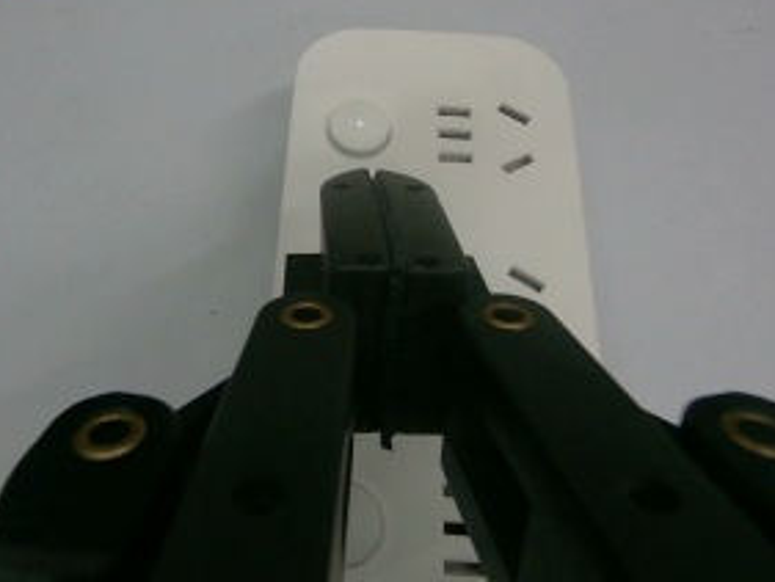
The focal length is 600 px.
Jaw opening for the round switch button?
1.4 centimetres

In this picture, how far from the camera is the round switch button?
14.3 centimetres

